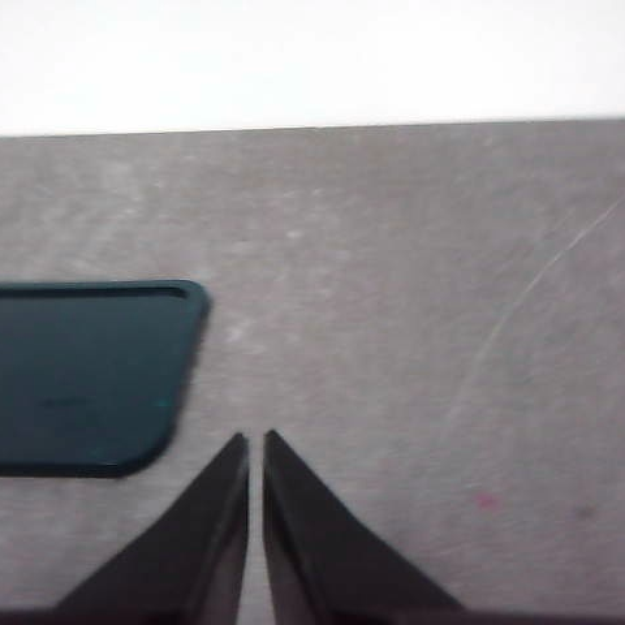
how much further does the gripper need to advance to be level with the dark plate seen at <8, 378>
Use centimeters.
Roughly 18.9 centimeters.
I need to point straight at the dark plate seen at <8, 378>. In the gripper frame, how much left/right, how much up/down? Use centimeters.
Go 13.7 centimeters left and 8.2 centimeters down.
